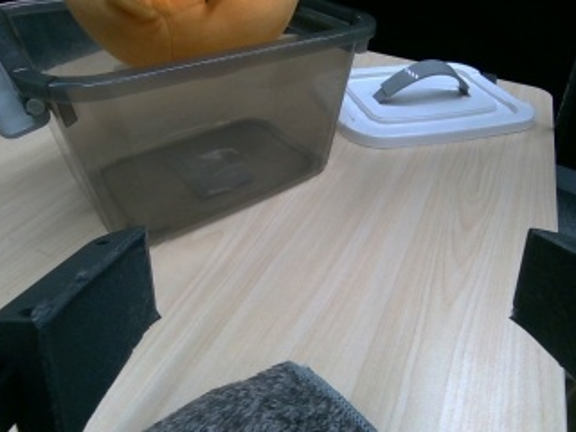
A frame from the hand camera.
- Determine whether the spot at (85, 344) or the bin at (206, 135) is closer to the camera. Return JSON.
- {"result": "spot at (85, 344)"}
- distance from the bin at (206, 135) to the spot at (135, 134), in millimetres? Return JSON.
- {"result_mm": 45}
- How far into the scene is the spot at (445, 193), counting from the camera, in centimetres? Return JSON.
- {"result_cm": 34.0}
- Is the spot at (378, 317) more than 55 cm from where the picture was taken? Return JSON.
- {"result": false}
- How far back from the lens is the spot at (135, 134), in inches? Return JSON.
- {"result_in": 8.7}
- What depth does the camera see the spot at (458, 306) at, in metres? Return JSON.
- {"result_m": 0.250}
